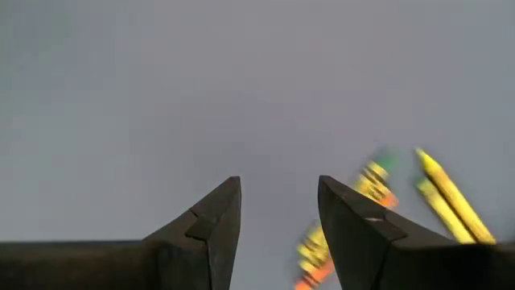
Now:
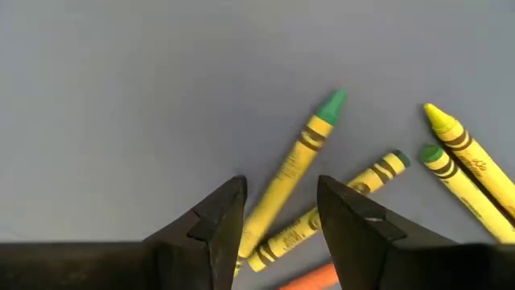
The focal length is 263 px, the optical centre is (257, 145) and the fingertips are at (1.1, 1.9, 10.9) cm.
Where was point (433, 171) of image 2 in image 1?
[423, 193]
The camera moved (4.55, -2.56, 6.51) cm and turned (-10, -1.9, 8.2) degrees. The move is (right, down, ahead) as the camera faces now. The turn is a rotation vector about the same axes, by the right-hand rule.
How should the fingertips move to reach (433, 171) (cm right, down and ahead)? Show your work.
Match in image 1: (423, 193)
Lens distortion: small
Corrected for the turn = (423, 193) rotated by (10, 1.9, -8.2) degrees = (436, 122)
Disparity in y = 122 - 171 = -49 px
Pixels from centre = 122 - 145 = -23 px
Depth = (focal length * move down - pixels from centre * move ahead) / disparity = (263 * (-2.56) - (-23) * 6.51) / (-49) = (-673.28 - (-149.73)) / (-49) = -523.55 / (-49) = 10.7 cm
Right of the camera = (x - centre x) * depth / focal length = (433 - 257) * 10.7 / 263 = 7.2 cm
Down from the camera = (y - centre y) * depth / focal length = (171 - 145) * 10.7 / 263 = 1.1 cm
Offset = (right, down, depth) - fingertips = (7.2, 1.1, 10.7) - (1.1, 1.9, 10.9) = (6.1, -0.8, -0.2) cm
Would closing now pinch that exact spot? no
